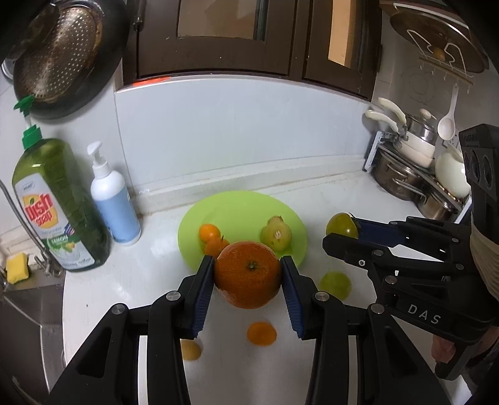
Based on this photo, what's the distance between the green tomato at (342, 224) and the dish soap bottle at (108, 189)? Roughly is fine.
0.29 m.

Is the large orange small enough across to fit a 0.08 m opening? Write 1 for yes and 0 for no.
1

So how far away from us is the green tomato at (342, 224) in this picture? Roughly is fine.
0.14 m.

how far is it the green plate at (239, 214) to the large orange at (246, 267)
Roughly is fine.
0.27 m.

